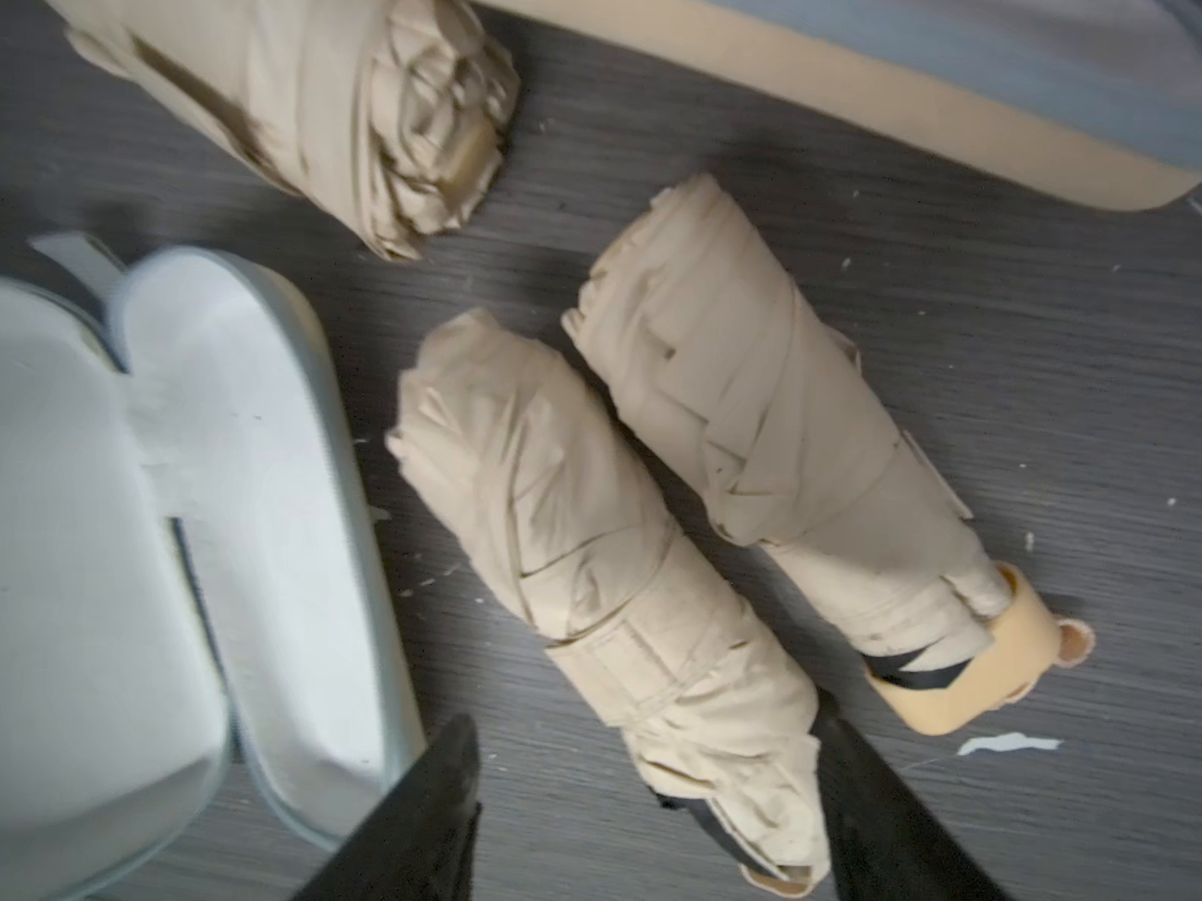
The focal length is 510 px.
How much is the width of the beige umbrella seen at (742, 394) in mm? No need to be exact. About 46 mm
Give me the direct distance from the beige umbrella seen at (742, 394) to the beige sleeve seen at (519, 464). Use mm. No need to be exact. About 55 mm
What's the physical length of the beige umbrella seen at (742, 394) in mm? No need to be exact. About 153 mm
